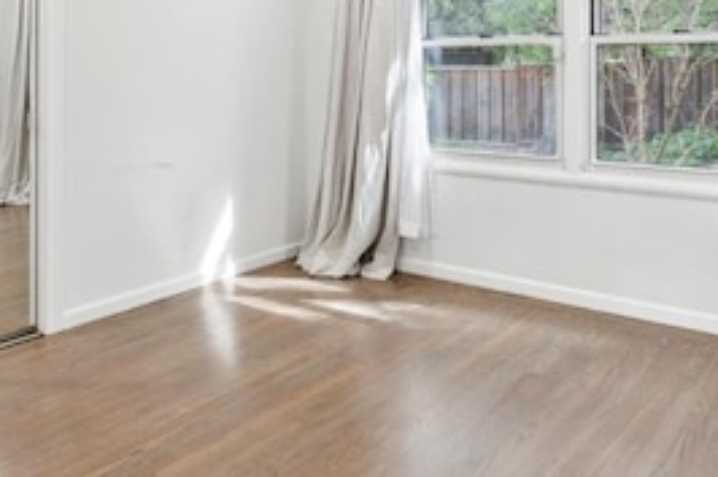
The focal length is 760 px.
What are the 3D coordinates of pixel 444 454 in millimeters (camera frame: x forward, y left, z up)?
(2788, -274, -706)

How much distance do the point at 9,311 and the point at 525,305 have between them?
2.70 metres

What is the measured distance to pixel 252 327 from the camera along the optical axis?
3.96m

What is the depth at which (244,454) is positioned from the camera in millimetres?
2744

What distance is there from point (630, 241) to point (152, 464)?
2698mm

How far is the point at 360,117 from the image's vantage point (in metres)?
4.74

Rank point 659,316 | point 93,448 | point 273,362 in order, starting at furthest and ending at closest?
1. point 659,316
2. point 273,362
3. point 93,448

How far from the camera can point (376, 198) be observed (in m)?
4.78

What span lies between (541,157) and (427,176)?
2.25ft

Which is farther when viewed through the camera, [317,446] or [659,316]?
[659,316]

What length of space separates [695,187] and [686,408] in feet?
4.06

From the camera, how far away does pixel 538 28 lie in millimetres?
4303

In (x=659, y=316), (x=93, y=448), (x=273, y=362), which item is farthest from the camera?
(x=659, y=316)

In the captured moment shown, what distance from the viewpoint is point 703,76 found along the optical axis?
389cm

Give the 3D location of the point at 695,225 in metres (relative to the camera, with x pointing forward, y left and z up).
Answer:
(3.97, -1.65, 0.10)

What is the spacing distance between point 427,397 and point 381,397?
0.60ft

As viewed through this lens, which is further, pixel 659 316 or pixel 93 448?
pixel 659 316

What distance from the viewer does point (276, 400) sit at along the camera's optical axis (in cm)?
316

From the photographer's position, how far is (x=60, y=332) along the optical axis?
149 inches

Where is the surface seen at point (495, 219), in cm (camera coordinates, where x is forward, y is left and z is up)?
(459, -78, 14)

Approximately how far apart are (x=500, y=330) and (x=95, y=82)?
7.89ft

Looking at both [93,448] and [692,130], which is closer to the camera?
[93,448]

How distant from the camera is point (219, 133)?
457 centimetres
